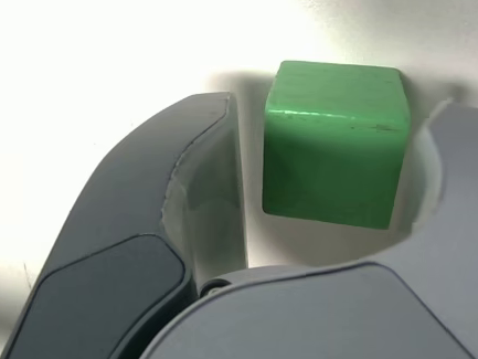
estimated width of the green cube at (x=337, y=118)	1.5 inches.
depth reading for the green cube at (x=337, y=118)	4.6 inches.
